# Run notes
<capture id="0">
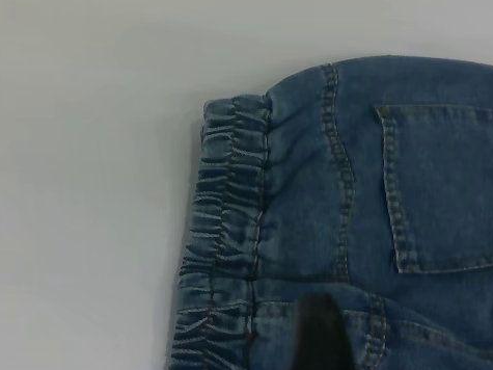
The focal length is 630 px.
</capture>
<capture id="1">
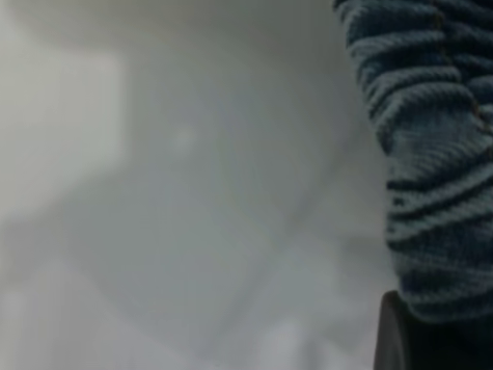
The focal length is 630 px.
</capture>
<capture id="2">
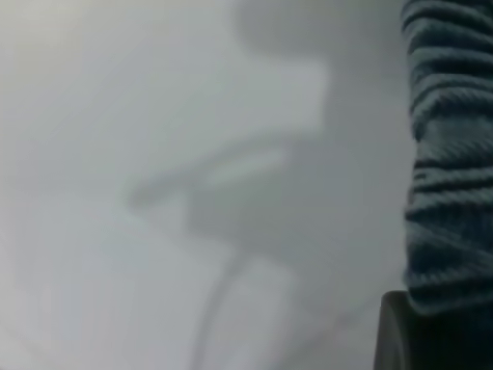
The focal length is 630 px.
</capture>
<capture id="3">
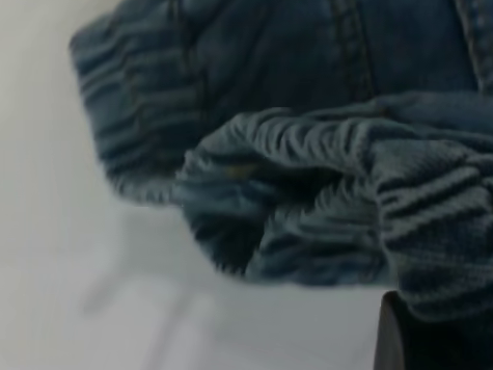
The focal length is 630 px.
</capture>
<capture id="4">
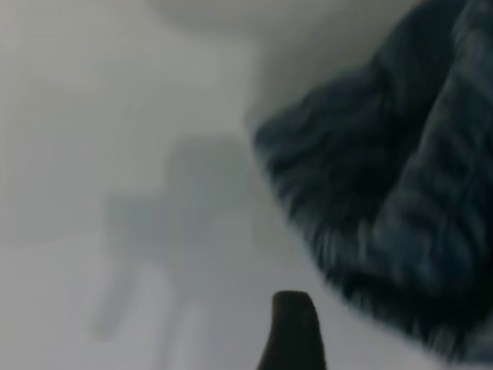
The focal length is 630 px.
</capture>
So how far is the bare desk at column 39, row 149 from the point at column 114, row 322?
0.073 m
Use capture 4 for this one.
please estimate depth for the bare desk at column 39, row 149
0.231 m
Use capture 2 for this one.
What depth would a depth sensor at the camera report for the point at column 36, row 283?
0.322 m
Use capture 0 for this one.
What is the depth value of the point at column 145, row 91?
0.413 m
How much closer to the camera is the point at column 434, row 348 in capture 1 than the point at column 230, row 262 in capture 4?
0.137 m
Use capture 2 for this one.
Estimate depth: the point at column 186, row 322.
0.315 m
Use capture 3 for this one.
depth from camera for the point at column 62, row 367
0.281 m
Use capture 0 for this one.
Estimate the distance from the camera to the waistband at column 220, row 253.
0.356 m
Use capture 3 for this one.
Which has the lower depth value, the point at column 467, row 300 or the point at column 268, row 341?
the point at column 467, row 300
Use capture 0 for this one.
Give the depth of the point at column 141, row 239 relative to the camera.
0.375 m
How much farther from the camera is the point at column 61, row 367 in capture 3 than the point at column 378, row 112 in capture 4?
0.082 m
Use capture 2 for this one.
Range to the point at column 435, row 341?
0.105 m
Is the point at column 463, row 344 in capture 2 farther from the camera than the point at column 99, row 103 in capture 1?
no
